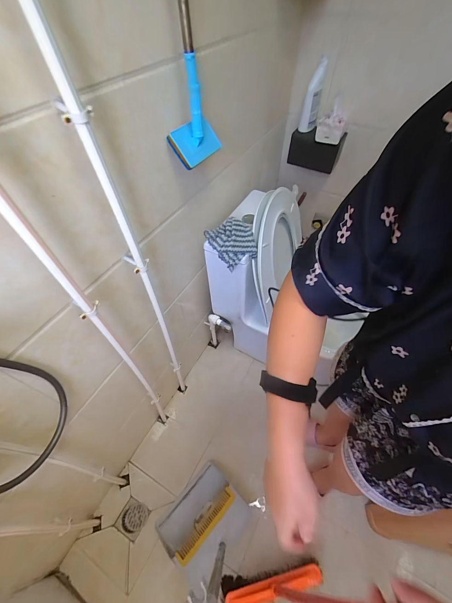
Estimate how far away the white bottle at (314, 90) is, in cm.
95.5
